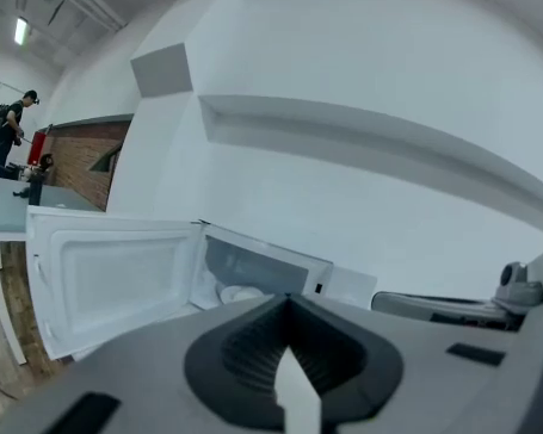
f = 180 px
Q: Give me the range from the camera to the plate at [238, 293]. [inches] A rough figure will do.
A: 19 inches
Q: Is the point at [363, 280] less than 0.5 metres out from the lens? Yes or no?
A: yes
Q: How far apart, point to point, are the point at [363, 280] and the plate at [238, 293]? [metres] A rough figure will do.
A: 0.33 metres
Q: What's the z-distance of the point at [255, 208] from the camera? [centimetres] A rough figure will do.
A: 73 centimetres
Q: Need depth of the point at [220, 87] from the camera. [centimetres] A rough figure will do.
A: 63 centimetres
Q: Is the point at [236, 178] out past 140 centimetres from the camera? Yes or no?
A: no
